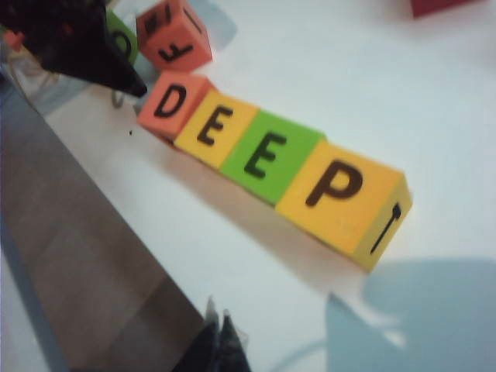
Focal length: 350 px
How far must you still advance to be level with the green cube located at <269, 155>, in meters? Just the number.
0.129
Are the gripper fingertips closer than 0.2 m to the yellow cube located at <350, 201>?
yes
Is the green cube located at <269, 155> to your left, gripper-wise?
no
